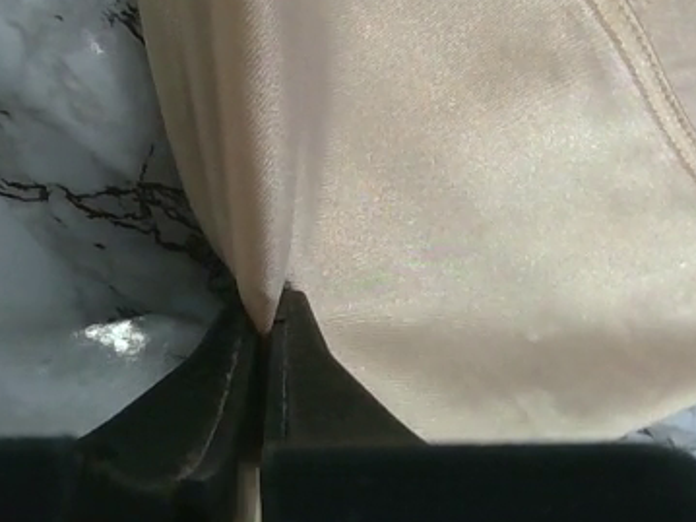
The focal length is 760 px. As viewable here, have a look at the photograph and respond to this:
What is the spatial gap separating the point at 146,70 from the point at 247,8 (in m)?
0.020

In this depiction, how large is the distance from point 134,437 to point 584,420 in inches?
6.78

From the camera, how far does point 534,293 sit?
0.652 feet

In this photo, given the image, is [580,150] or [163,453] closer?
[163,453]

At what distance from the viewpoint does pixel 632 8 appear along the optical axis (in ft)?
0.564

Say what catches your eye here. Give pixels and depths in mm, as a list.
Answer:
- napkin (489, 88): 163 mm

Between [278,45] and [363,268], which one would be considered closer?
[278,45]

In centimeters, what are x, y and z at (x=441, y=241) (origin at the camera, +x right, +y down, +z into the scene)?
(2.1, -0.5, 17.5)

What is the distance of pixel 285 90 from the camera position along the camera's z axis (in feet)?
0.432

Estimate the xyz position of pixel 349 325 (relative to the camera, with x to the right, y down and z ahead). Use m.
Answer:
(0.000, 0.014, 0.173)

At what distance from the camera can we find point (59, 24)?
0.113m

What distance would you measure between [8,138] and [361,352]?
0.093 meters

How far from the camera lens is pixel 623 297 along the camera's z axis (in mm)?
217

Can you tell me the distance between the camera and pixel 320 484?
33 millimetres

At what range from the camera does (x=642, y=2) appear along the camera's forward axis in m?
0.172

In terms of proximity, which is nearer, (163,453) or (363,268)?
(163,453)

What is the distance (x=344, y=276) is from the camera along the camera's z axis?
0.543 ft

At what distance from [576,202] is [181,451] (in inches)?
5.59
